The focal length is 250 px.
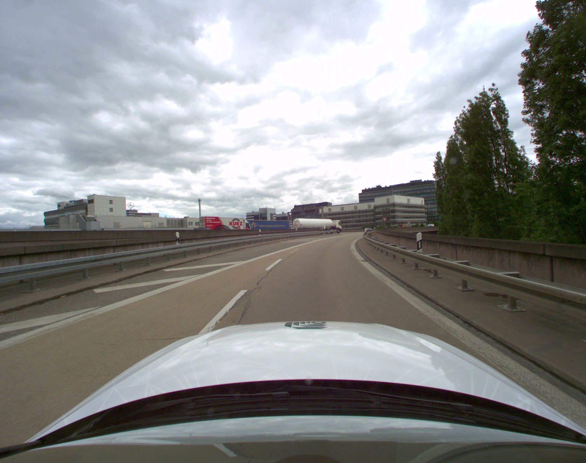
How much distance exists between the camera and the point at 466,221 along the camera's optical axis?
1131 inches

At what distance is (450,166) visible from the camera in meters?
31.2

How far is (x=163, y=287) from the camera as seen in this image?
681cm

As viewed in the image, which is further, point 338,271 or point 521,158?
point 521,158

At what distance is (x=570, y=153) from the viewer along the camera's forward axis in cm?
873

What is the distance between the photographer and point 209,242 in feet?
47.9

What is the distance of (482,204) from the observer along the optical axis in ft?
64.6

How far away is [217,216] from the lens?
147 ft

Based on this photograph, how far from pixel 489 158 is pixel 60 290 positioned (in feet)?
82.5

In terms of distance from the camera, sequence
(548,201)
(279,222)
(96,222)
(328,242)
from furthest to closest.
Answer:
(96,222) → (279,222) → (328,242) → (548,201)

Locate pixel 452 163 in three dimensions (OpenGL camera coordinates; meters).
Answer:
(20.21, 8.52, -31.21)

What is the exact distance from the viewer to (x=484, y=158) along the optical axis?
19.0 m

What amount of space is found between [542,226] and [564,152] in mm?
2978

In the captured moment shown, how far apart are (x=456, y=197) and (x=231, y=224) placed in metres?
35.0

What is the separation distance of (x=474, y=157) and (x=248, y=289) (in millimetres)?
21830

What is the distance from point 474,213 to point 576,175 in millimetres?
12617

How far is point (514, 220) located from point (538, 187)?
31.4 feet

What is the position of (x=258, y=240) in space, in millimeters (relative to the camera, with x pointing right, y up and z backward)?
(-3474, -925, -26216)

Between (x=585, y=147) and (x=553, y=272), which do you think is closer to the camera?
(x=553, y=272)

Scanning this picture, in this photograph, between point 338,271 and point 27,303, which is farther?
point 338,271

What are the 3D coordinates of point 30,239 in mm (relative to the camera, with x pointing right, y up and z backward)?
(-23567, -689, -23854)

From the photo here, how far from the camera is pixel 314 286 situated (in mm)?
6663

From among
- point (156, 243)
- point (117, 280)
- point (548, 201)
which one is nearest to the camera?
point (117, 280)
